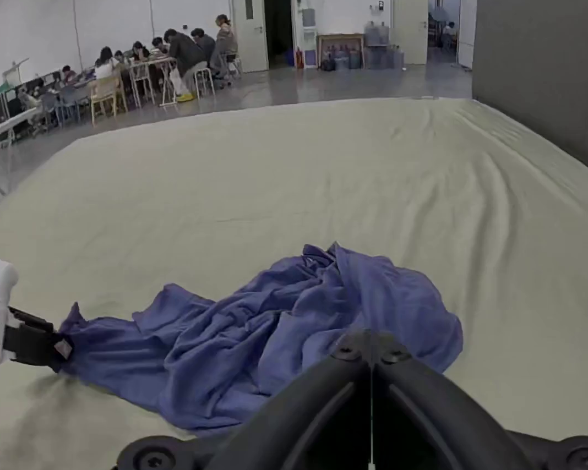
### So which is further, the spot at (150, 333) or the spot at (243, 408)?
spot at (150, 333)

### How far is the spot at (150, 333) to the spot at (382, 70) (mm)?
6422

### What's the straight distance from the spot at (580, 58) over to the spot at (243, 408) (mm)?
953

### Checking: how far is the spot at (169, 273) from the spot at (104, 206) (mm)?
367

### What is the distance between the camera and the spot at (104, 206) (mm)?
677

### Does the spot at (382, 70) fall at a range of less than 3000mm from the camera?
no

